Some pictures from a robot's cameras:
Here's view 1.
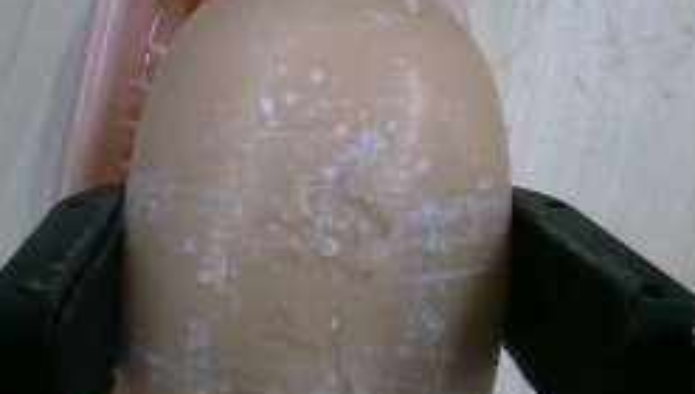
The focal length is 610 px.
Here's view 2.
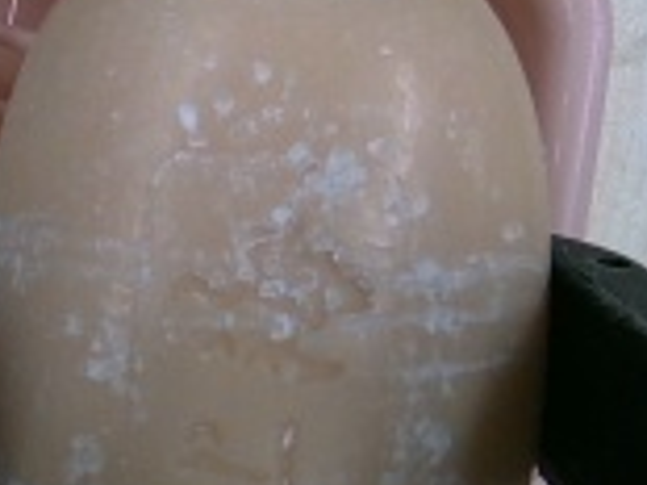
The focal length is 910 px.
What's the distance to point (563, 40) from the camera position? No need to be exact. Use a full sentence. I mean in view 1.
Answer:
Measured from the camera, point (563, 40) is 18 cm away.
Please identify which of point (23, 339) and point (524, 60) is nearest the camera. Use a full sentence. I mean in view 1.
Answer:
Between point (23, 339) and point (524, 60), the one that comes first in depth is point (23, 339).
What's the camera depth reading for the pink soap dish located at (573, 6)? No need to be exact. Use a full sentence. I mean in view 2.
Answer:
The distance between the lens and the pink soap dish located at (573, 6) is 12 cm.
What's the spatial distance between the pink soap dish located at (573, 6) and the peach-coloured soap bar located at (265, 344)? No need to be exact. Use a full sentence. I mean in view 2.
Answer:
The vector from the pink soap dish located at (573, 6) to the peach-coloured soap bar located at (265, 344) has a length of 6 cm.
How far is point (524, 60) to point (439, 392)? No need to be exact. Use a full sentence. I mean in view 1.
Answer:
Taking depth into account, point (524, 60) and point (439, 392) are 12 cm apart.
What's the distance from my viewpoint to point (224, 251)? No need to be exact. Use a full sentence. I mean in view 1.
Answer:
Seen from the camera, point (224, 251) lies at a depth of 7 cm.
